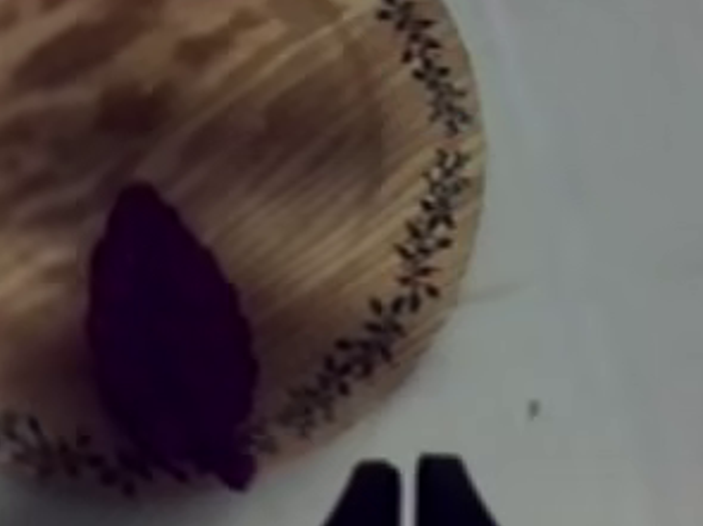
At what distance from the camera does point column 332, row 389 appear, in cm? 38.8
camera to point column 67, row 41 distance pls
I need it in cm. 38.5
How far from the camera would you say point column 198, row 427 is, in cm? 33.5
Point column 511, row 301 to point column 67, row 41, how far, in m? 0.232
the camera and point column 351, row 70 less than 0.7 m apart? yes
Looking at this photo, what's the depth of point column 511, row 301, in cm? 42.2
